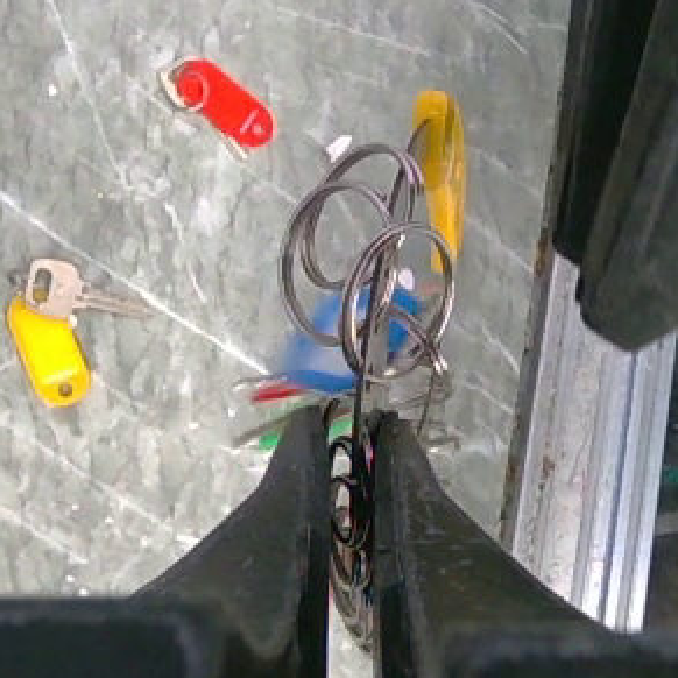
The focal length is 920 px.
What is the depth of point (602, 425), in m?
0.49
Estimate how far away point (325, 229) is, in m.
0.43
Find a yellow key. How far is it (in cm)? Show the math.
Location: (47, 343)
Edges: (34, 312), (70, 402)
Size in pixels = sqrt((70 - 34)^2 + (402 - 312)^2) = 97 px
Physical size: about 4.0 cm
Depth = focal length * physical size / size in pixels = 920 * 4.0 / 97 = 37.9 cm
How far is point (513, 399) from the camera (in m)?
0.47
